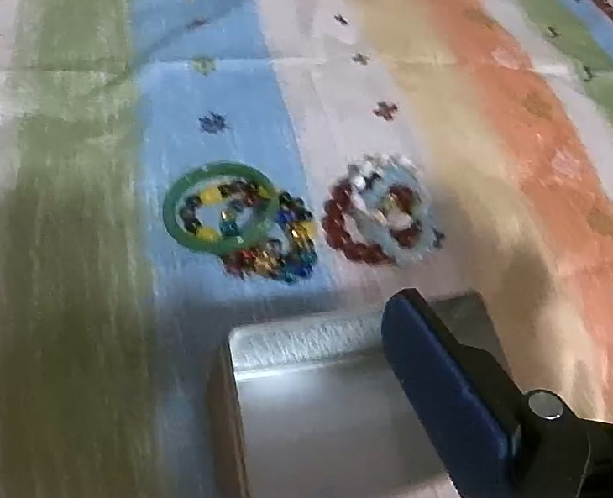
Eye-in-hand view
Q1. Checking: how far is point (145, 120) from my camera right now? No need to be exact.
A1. ~36 cm.

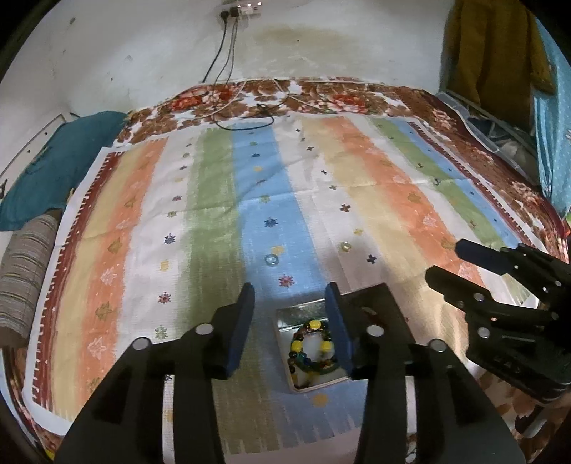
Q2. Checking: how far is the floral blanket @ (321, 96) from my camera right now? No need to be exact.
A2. ~78 cm.

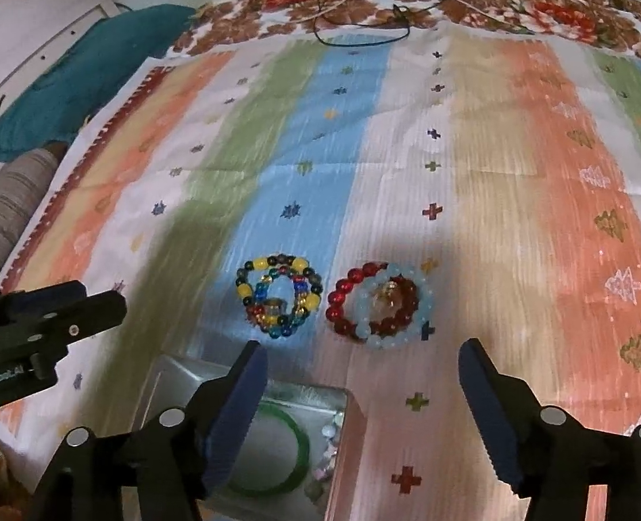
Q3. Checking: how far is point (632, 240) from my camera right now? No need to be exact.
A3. ~25 cm.

